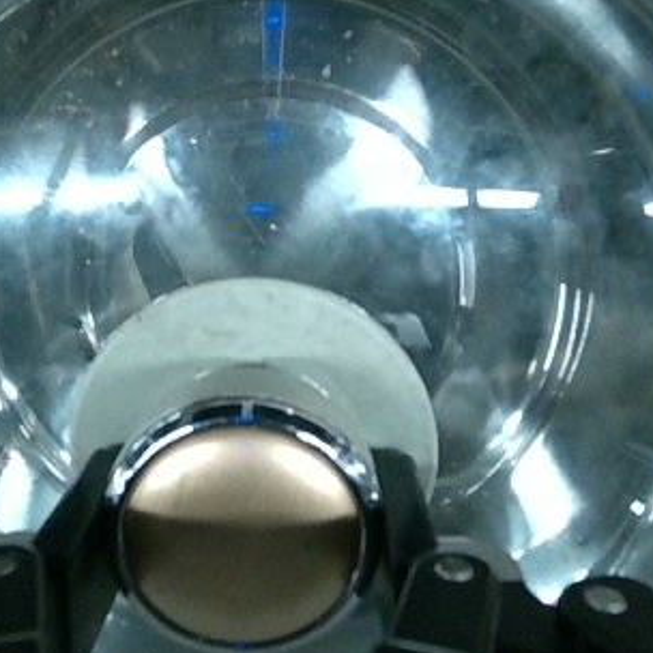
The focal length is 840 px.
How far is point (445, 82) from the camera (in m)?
0.207
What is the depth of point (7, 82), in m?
0.200
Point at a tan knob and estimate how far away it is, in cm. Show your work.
Position in the image: (241, 514)
Endpoints: (123, 534), (361, 534)
Apparent size = 361 − 123 = 238 px
True size ≈ 3.8 cm
Depth = focal length × true size / apparent size = 840 × 3.8 / 238 = 13.4 cm
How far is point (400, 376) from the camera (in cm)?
16.3
